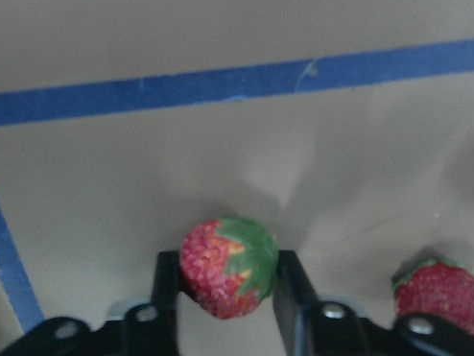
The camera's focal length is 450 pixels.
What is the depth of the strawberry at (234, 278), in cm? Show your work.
Actual size ≈ 3.0 cm
Edge pixels: (218, 218), (244, 314)
Size in pixels = √((244 − 218)² + (314 − 218)²) = 99 px
Depth = focal length × actual size ÷ size in pixels = 450 × 3.0 ÷ 99 = 13.6 cm
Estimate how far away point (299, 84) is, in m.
0.124
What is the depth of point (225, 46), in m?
0.116
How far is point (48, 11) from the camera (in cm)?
10.7
